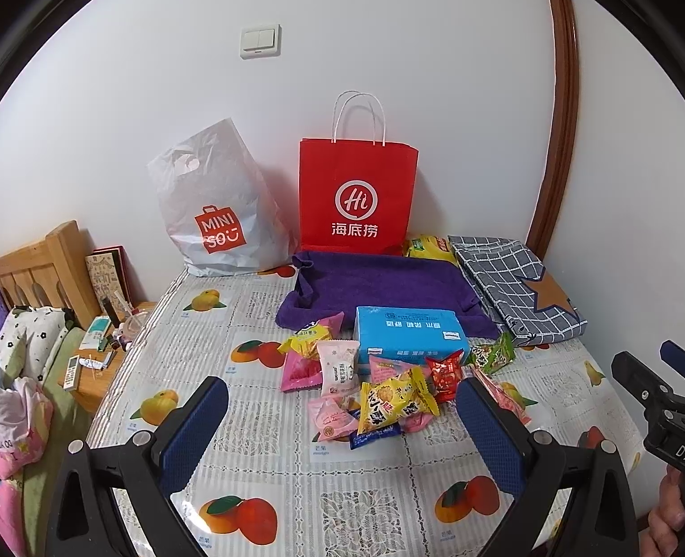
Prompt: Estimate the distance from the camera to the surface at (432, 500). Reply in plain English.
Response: Depth: 0.206 metres.

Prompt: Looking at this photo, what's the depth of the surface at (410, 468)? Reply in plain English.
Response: 0.241 metres.

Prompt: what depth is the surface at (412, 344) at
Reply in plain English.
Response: Roughly 0.339 metres from the viewpoint.

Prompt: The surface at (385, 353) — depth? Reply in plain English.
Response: 0.336 metres, roughly.

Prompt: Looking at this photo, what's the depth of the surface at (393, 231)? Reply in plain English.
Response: 0.571 metres or so.

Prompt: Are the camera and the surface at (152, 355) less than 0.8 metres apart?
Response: yes

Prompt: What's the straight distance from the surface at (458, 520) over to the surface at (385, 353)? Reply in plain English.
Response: That's roughly 0.227 metres.

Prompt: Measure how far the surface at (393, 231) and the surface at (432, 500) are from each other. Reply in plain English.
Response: About 0.490 metres apart.

